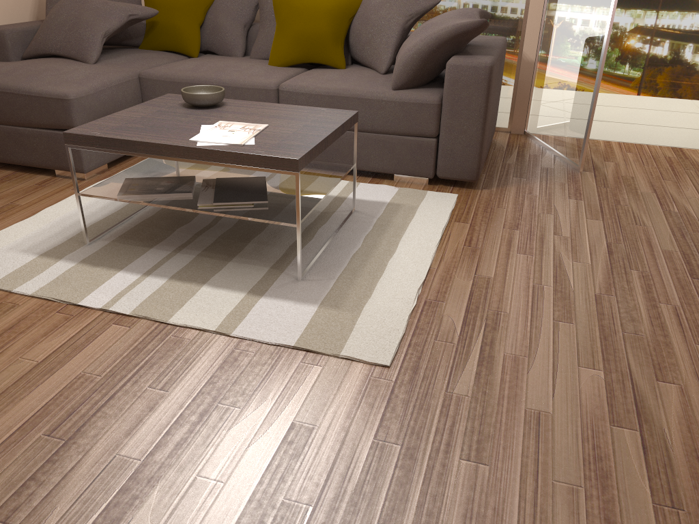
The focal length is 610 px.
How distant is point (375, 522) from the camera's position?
155cm

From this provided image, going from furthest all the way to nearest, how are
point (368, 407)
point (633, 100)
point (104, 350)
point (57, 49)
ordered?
point (633, 100) → point (57, 49) → point (104, 350) → point (368, 407)

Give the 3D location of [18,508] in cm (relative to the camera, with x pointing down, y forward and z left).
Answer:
(64, 156, 86)

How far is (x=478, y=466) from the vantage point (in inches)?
67.9

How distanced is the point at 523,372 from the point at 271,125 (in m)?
1.58

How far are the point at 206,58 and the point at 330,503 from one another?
12.2ft

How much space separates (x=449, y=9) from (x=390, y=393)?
362cm

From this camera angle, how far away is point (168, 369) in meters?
2.09

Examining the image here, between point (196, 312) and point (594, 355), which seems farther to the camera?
point (196, 312)

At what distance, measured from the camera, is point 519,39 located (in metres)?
4.61

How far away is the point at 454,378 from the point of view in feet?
6.81

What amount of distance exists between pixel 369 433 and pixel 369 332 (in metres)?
0.53

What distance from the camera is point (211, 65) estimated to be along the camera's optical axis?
4099mm

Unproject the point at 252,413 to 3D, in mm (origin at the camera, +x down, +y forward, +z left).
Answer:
(476, 1898, 305)

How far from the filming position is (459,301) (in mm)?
2529

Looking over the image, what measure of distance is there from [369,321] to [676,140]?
368 centimetres

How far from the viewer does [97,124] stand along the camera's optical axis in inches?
110

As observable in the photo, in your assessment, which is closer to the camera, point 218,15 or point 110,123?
point 110,123

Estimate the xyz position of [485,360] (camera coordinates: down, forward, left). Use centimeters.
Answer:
(35, 217, -49)

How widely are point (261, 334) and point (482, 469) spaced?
954 mm

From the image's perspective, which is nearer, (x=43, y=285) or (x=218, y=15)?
(x=43, y=285)

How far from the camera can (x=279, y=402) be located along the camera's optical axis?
195 cm

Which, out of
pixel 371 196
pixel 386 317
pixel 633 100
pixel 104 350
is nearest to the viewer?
pixel 104 350
